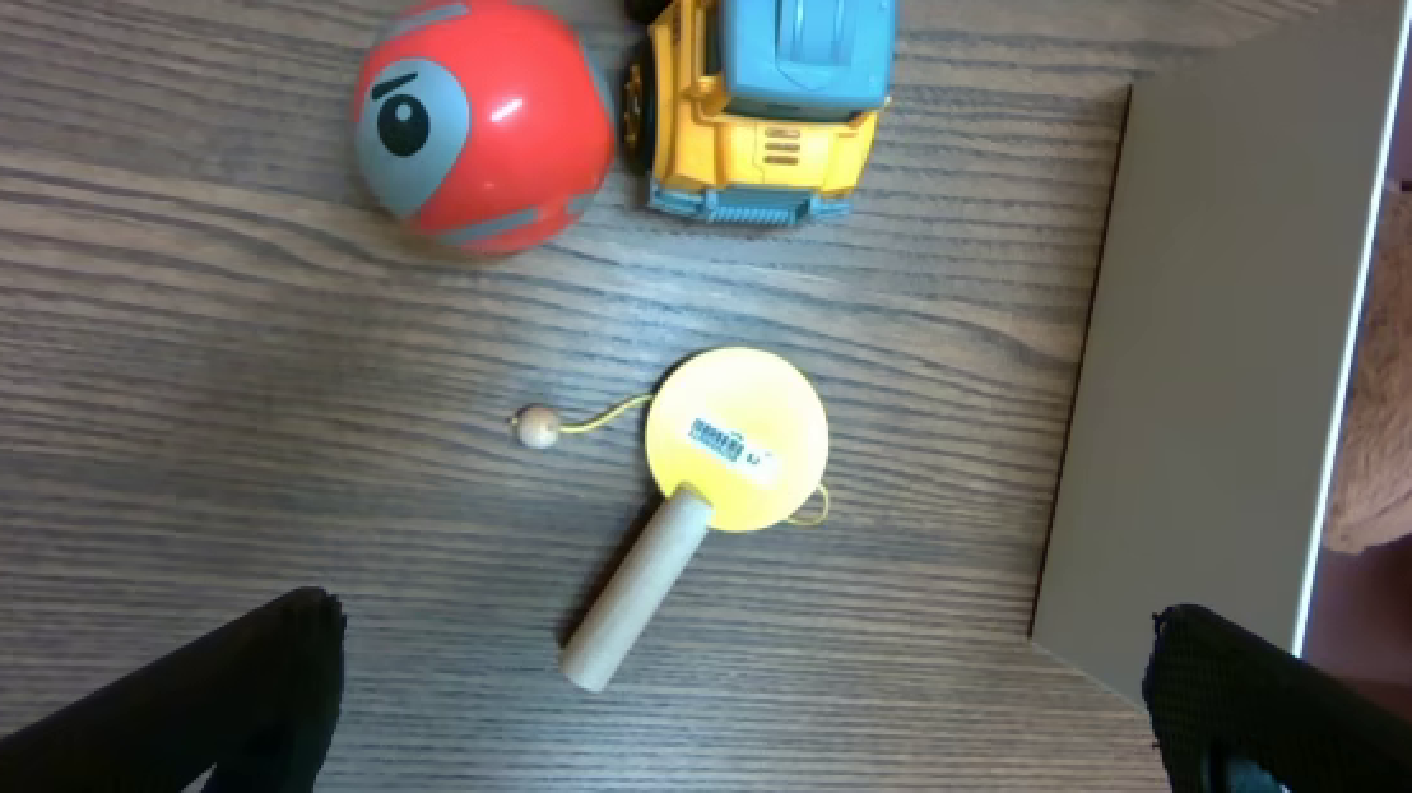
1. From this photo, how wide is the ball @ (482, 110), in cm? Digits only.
5.4
